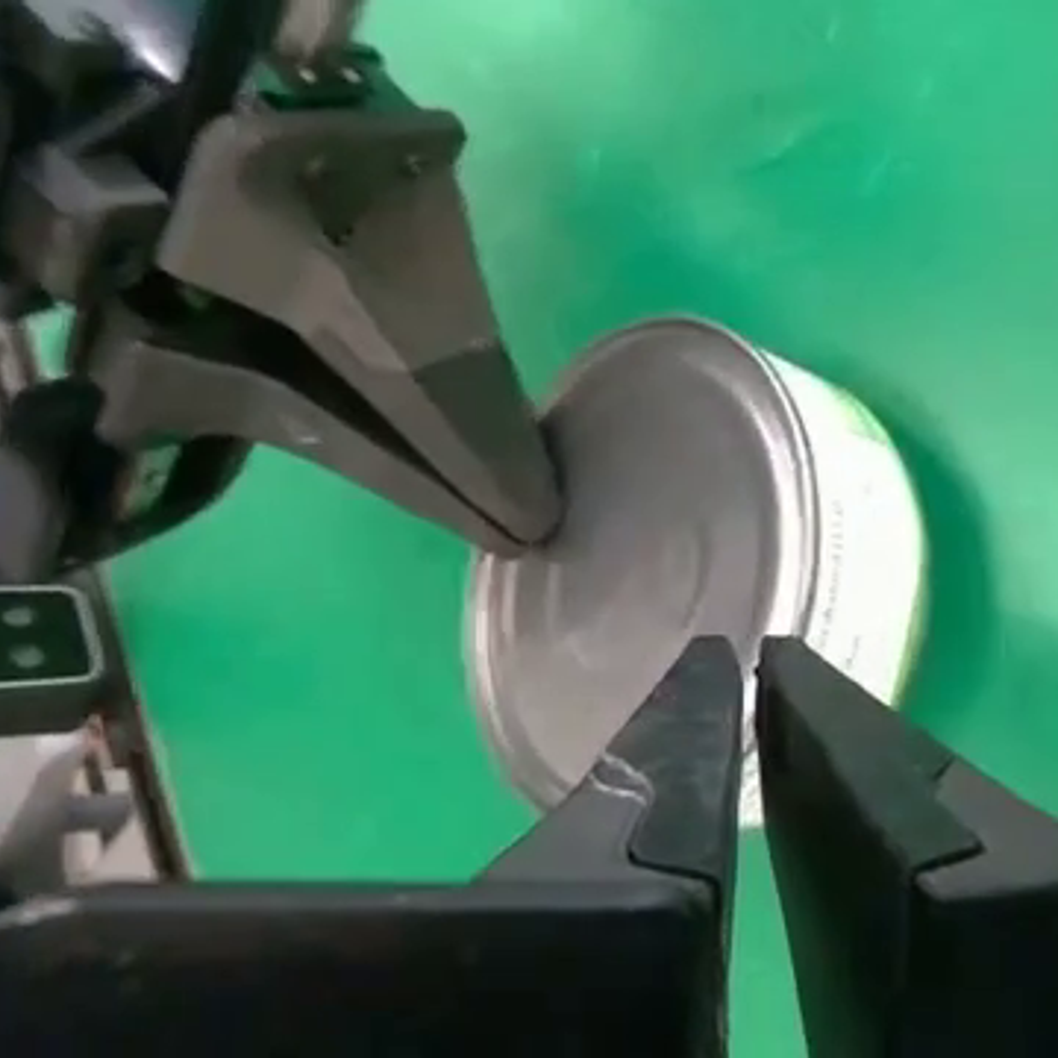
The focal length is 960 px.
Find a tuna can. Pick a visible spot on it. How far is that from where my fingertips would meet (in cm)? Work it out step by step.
Where the fingertips would meet: pixel (764, 685), depth ≈ 10.9 cm
Tuna can: pixel (745, 527), depth ≈ 15.1 cm
Forward = object depth − fingertip depth = 15.1 − 10.9 = 4.2 cm
Right of the fingertips ≈ 0.1 cm
Down from the fingertips ≈ -1.8 cm
Straight-line distance = √(forward² + right² + down²) = √(4.2² + 0.1² + (-1.8)²) = 4.6 cm
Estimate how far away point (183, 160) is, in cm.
15.4
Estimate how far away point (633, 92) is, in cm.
22.3
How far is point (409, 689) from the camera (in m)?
0.248
